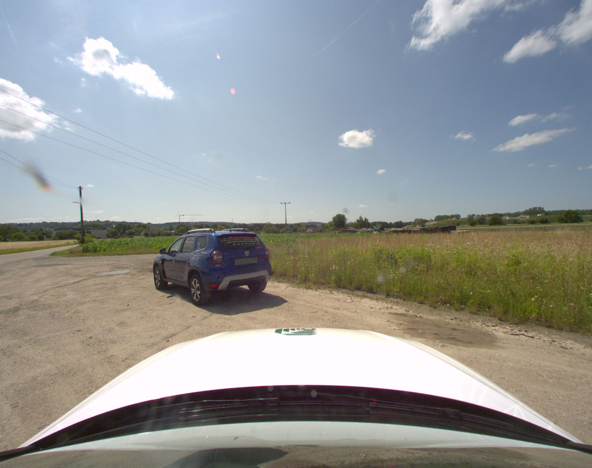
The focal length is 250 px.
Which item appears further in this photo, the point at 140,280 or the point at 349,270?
the point at 140,280

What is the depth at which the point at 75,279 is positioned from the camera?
9093 millimetres

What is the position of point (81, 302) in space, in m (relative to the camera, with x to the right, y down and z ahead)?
(-5.21, 1.64, 6.00)

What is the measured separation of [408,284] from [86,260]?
63.6ft

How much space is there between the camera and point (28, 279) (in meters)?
9.42

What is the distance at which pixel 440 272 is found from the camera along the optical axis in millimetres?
5783

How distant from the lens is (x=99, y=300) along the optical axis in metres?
6.13

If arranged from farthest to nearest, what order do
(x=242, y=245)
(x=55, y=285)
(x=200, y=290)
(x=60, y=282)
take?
(x=60, y=282), (x=55, y=285), (x=242, y=245), (x=200, y=290)

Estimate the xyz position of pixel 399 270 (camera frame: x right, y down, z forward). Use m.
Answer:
(2.82, 0.97, 6.90)

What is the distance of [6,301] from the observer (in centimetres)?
607

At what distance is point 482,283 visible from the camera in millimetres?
5328

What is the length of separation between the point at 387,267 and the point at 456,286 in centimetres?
185

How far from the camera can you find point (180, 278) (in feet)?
20.8

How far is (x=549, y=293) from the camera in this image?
4463mm

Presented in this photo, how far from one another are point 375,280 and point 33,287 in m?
10.5

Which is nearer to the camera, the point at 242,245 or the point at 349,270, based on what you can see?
the point at 242,245

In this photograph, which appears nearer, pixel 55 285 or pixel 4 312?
pixel 4 312

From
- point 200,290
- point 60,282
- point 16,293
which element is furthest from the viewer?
point 60,282

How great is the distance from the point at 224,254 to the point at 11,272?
12879mm

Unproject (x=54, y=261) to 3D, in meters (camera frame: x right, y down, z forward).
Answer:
(-15.86, 1.77, 16.21)

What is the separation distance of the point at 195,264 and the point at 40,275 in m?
9.86

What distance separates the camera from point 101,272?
11126 mm

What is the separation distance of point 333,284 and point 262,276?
2193mm
